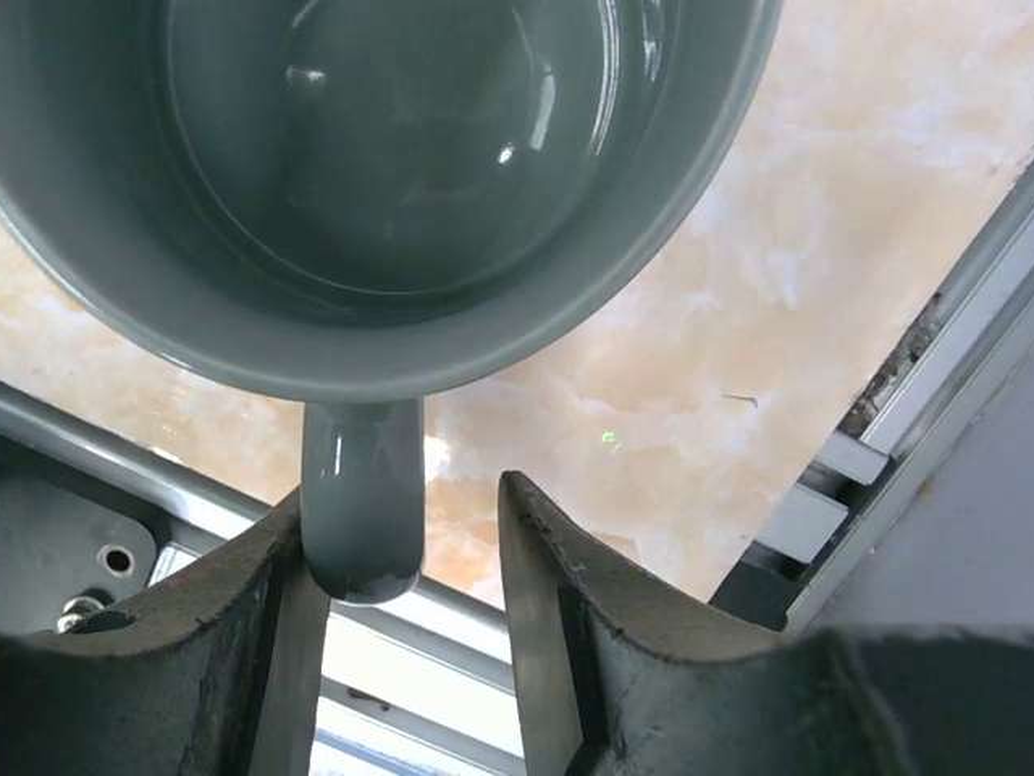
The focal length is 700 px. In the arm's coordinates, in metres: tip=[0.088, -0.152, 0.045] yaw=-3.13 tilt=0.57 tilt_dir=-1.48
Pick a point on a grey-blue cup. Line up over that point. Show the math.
Grey-blue cup: at (341, 189)
Spot straight below the gripper: (425, 427)
Offset right in the image ~ -0.019 m
Offset up in the image ~ 0.060 m
Image right, in the arm's axes = (cos(yaw), sin(yaw)) = (cos(-3.13), sin(-3.13)) = (-1.000, -0.012)
Image up, in the arm's axes = (-sin(yaw), cos(yaw)) = (0.012, -1.000)
Move = offset right * image right + offset up * image up = -0.019 * (-1.000, -0.012) + 0.060 * (0.012, -1.000) = (0.020, -0.060) m
Target = tip + move = (0.088, -0.152) + (0.020, -0.060) = (0.108, -0.212) m
Distance to move = sqrt(0.020**2 + (-0.060)**2) = 0.063 m
Lined up already (within 0.02 m)? 0.063 >= 0.02, so no
